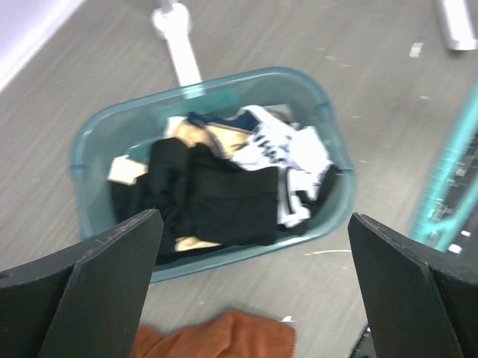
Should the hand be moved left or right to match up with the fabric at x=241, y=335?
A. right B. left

B

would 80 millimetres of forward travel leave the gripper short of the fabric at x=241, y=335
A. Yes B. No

B

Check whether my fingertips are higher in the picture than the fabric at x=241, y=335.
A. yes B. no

A

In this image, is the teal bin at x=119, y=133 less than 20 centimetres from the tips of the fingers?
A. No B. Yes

A

